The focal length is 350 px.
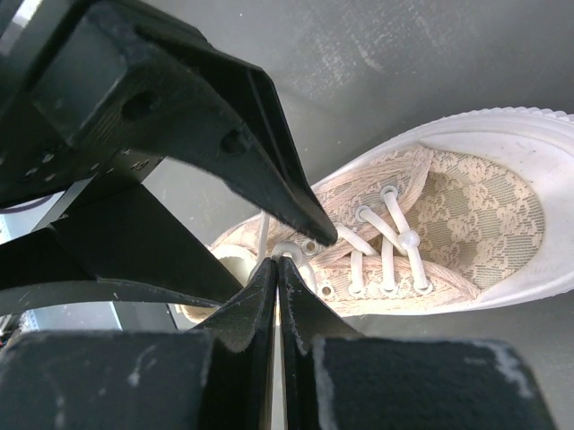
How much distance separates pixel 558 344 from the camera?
179mm

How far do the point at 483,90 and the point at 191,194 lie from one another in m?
0.26

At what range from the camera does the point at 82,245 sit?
12.3 cm

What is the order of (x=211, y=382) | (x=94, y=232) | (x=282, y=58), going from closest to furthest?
(x=211, y=382) → (x=94, y=232) → (x=282, y=58)

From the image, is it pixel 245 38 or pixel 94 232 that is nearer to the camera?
pixel 94 232

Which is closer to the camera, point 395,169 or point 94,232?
point 94,232

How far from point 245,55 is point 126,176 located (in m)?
0.18

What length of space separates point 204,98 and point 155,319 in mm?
400

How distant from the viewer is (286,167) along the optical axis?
0.14 m

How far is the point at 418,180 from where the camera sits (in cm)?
16.0

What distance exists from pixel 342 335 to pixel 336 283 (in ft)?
0.36

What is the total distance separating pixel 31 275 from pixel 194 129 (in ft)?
0.23

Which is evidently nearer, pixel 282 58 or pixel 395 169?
pixel 395 169

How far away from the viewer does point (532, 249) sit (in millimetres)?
138

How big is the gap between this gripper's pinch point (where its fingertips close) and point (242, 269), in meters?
0.06

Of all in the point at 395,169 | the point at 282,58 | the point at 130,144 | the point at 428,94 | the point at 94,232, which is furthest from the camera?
the point at 282,58

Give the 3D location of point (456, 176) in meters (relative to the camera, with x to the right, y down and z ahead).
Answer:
(0.075, -0.019, 0.156)

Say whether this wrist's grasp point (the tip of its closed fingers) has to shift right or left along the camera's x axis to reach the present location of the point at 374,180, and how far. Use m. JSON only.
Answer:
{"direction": "right", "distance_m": 0.047}

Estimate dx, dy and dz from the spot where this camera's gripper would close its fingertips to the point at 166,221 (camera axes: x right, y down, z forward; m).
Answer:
(-0.053, -0.018, 0.015)

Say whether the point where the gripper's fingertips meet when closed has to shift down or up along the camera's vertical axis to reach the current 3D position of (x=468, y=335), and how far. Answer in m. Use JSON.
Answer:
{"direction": "down", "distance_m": 0.049}

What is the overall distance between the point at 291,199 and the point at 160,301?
7.0 cm

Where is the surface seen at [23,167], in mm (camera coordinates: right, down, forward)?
(-62, -12, 81)

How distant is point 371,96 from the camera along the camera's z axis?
0.22 m

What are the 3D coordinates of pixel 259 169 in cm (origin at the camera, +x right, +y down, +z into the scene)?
(-0.8, -1.5, 10.7)

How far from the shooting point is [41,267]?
108mm

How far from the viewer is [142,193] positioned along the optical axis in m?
0.17

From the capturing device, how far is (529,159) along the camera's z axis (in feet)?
0.44
